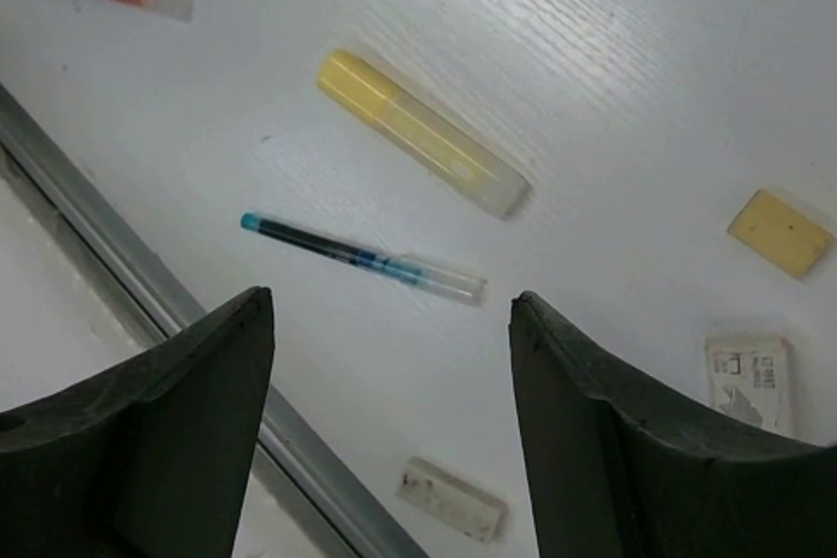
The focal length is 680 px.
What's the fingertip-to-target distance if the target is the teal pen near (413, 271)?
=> approx 0.196 metres
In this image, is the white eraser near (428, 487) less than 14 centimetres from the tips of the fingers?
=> no
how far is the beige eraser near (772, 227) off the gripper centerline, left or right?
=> Just about 0.148 metres to the right.
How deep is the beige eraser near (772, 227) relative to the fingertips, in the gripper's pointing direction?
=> Approx. 0.091 metres.
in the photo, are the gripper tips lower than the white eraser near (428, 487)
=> No.
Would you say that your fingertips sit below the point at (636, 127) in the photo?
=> Yes.
